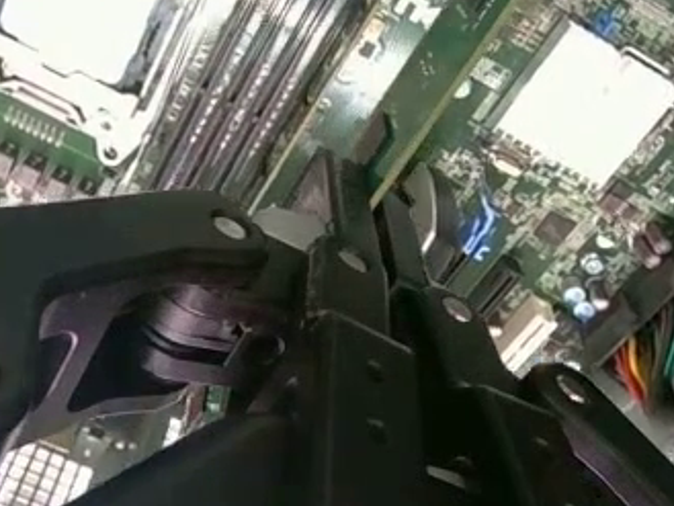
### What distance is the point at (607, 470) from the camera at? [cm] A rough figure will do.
It's roughly 11 centimetres from the lens.

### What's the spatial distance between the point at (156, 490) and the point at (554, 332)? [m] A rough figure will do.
The distance is about 0.27 metres.

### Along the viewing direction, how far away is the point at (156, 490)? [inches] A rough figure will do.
That's 3 inches.

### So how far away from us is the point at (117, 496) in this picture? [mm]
Looks like 72 millimetres.

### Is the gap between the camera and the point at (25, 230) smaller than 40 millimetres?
no

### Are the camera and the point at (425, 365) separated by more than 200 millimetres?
no

